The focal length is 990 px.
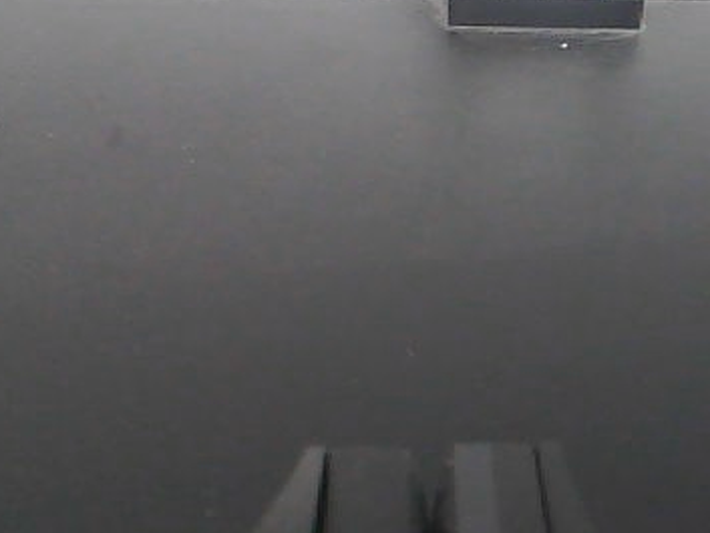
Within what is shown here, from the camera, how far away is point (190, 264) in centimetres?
45.4

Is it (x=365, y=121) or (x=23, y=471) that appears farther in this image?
(x=365, y=121)

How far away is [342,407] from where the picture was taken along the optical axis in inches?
14.50

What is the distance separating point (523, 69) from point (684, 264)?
0.259m

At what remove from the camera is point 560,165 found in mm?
541

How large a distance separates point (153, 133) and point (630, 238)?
0.275 metres

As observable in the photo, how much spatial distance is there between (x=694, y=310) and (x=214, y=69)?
0.375m

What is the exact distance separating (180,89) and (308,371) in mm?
305

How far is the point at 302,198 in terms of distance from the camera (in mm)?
509

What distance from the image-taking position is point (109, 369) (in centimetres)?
39.0

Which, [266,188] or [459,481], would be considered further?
[266,188]

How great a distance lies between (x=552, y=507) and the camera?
100 mm

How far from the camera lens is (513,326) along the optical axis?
41.1cm

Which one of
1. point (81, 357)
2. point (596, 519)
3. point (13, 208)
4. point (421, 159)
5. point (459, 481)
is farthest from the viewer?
point (421, 159)

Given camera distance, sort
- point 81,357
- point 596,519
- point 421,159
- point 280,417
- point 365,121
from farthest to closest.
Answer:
point 365,121 > point 421,159 > point 81,357 > point 280,417 > point 596,519

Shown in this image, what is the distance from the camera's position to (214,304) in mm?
426

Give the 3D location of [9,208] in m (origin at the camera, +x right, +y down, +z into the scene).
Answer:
(-0.168, -0.028, 0.501)

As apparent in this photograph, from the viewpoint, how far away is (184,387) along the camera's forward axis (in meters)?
0.379

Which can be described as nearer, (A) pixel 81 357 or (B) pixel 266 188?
(A) pixel 81 357

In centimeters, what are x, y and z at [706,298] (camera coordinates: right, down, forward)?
(15.4, 1.4, 42.7)

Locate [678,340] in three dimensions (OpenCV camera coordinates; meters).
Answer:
(0.133, 0.031, 0.400)

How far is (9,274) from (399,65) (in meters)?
0.319

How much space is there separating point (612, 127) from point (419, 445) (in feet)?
1.005
